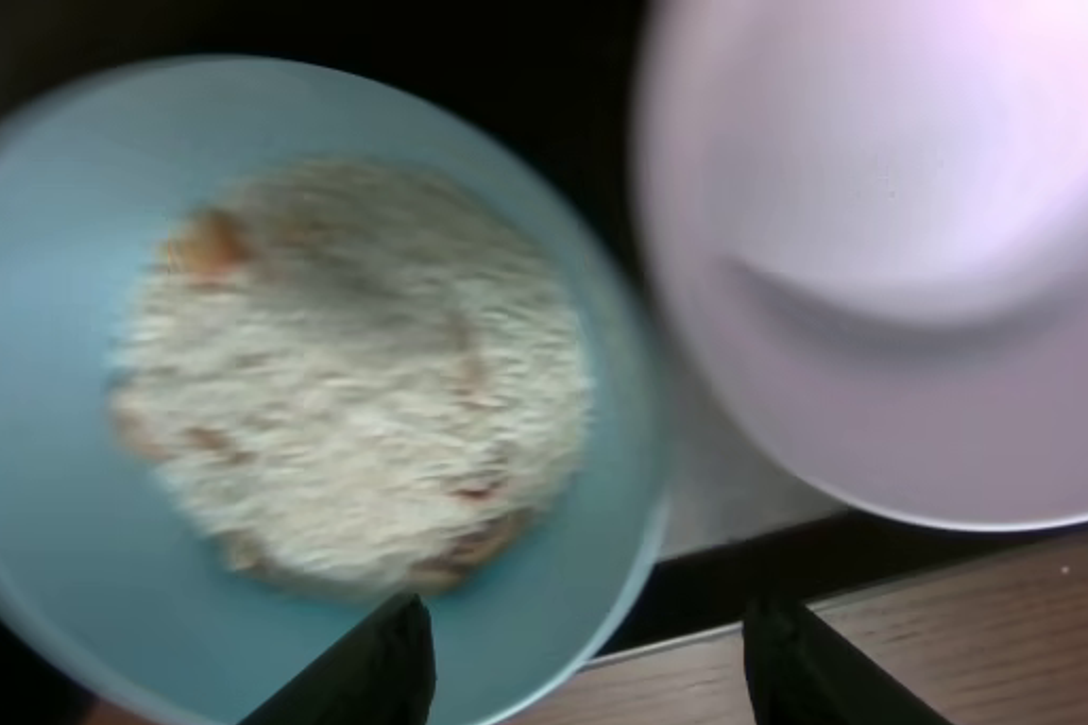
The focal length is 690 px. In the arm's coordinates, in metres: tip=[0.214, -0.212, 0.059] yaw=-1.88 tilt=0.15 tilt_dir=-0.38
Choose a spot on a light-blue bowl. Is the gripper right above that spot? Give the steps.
Light-blue bowl: pixel (73, 545)
Spot straight below the gripper: (575, 475)
Error right in the picture ≈ -0.091 m
Error up in the picture ≈ -0.005 m
Picture right, in the arm's axes = (cos(yaw), sin(yaw)) = (cos(-1.88), sin(-1.88)) = (-0.304, -0.953)
Picture up, in the arm's axes = (-sin(yaw), cos(yaw)) = (0.953, -0.304)
Move = error right × picture right + error up × picture up = -0.091 × (-0.304, -0.953) + (-0.005) × (0.953, -0.304) = (0.023, 0.088) m
Target = tip + move = (0.214, -0.212) + (0.023, 0.088) = (0.237, -0.124) m
Distance to move = √(0.023² + 0.088²) = 0.091 m
Lined up (within 0.02 m)? 0.091 ≥ 0.02, so no
